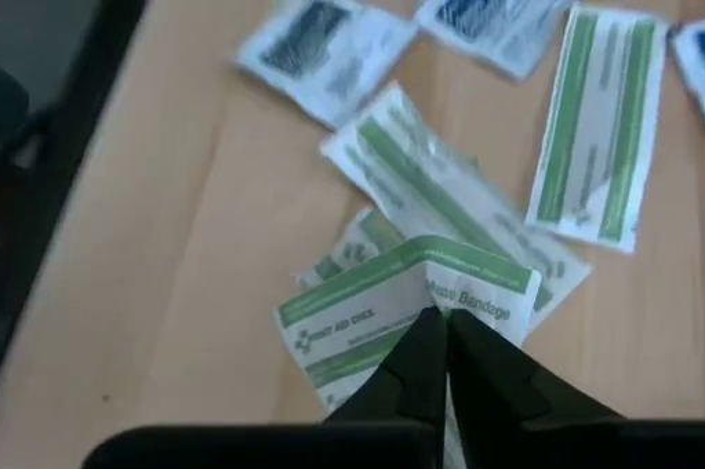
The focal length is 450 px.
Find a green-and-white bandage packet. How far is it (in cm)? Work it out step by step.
Pixel: (598, 146)
Edges: (549, 115), (654, 136)
Size in the image = √((654 − 549)² + (136 − 115)²) = 107 px
True size ≈ 3.5 cm
Distance = focal length × true size ÷ size in the image = 450 × 3.5 ÷ 107 = 14.7 cm
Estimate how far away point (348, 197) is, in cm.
15.0
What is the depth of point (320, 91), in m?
0.163
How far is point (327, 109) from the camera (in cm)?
16.0
